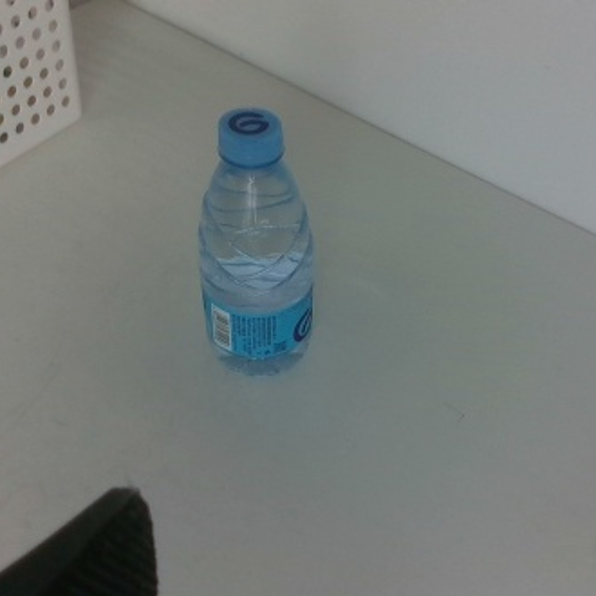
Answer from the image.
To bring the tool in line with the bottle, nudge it left.
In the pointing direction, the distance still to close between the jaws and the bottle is 0.313 meters.
